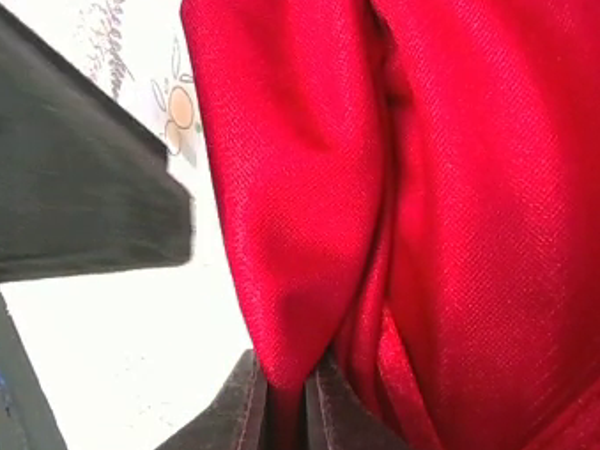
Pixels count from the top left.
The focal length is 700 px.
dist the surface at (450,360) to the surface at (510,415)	0.012m.
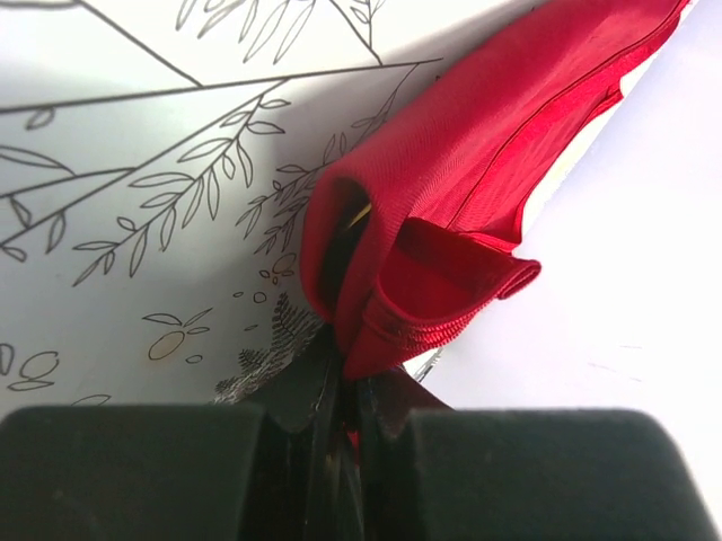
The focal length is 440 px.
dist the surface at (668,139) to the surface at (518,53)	0.498m.
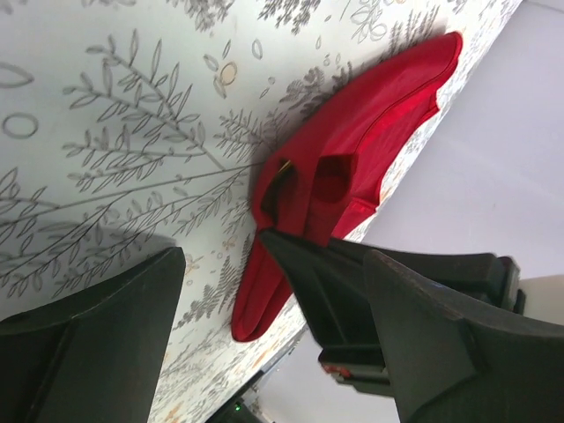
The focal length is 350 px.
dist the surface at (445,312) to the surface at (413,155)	0.539m.
